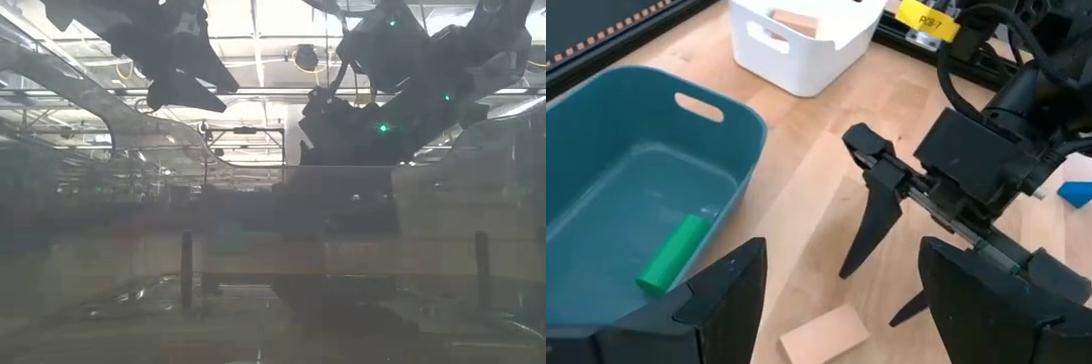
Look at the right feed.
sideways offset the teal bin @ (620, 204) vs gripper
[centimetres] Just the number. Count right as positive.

-16.8

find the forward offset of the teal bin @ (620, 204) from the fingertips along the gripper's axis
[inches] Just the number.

7.0

